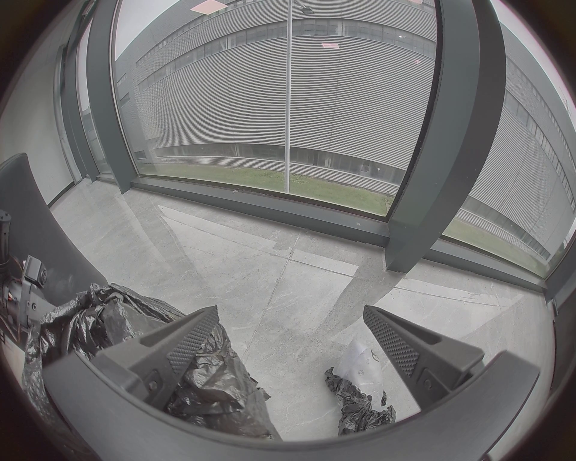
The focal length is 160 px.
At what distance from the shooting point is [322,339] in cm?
23.6

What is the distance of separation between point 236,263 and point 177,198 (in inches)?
17.47

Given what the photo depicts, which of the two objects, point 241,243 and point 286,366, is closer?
point 286,366

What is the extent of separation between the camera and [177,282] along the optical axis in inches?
12.13

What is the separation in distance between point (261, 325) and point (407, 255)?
33.8cm

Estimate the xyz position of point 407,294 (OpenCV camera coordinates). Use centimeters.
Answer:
(27.0, 14.3, 27.8)

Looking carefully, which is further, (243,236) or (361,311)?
(243,236)

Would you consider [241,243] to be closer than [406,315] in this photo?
No

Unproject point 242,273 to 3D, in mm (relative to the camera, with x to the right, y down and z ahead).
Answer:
(-99, 95, 332)

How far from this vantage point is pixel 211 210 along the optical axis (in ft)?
1.607

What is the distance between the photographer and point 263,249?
37.8 centimetres

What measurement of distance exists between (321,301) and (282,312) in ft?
0.256

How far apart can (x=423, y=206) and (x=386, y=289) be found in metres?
0.192

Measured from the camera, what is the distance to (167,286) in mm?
298

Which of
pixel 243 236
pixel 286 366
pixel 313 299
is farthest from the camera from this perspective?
pixel 243 236

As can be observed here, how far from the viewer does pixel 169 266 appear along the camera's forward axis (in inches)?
13.24

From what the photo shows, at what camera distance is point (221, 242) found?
0.396m

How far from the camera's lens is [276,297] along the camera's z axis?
29.3 centimetres

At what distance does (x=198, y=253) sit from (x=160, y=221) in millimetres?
261

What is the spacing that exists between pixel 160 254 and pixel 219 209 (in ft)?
0.748

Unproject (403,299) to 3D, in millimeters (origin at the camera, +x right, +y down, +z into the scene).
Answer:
(254, 148, 272)

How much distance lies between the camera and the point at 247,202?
1.439 feet

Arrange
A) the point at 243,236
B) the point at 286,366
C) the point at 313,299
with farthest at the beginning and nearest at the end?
the point at 243,236 > the point at 313,299 > the point at 286,366
